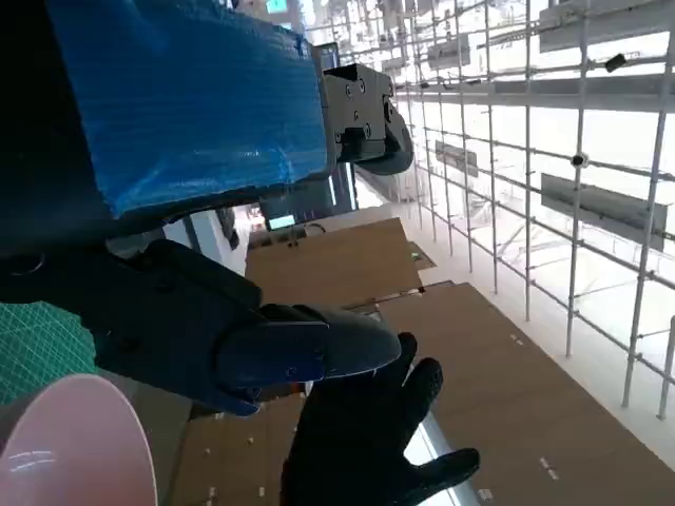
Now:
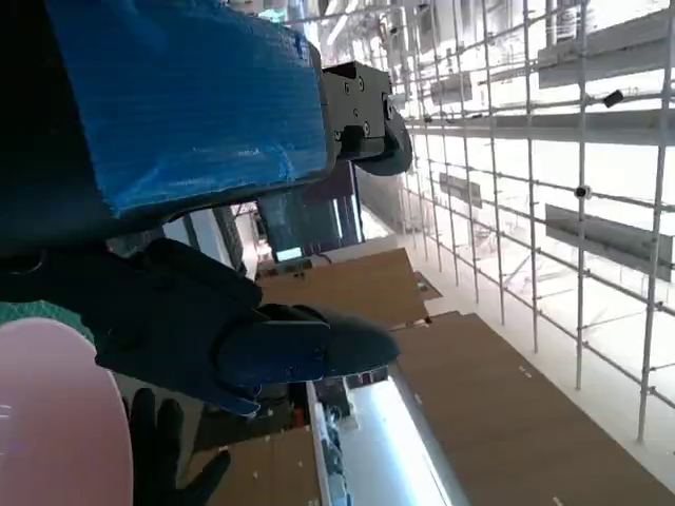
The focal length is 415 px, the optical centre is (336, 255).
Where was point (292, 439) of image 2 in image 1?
[287, 405]
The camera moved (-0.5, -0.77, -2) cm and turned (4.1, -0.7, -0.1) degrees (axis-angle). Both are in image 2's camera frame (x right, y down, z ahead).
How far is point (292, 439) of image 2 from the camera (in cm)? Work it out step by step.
Same point in image 1: (287, 405)
Lens distortion: small
Corrected for the turn = (287, 405) rotated by (-4.1, 0.7, 0.1) degrees = (290, 439)
Shift in x = 290 - 292 = -2 px, too small to triangulate
Depth ~ 252.7 cm
